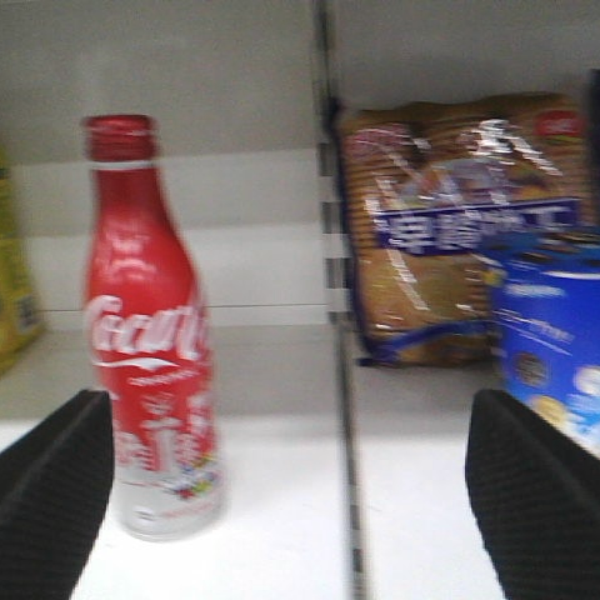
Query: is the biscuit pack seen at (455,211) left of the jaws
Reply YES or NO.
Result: NO.
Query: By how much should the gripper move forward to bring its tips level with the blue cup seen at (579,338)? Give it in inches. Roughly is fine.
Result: 6
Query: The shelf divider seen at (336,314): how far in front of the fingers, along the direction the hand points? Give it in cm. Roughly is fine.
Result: 40
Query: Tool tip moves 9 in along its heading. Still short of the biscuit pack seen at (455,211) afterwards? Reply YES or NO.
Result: YES.
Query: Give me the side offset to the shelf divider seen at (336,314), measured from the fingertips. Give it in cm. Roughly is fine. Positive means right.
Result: 4
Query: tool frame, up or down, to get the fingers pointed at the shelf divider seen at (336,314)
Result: down
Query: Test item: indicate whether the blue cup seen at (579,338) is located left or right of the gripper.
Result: right
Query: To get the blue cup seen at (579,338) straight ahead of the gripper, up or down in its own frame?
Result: down
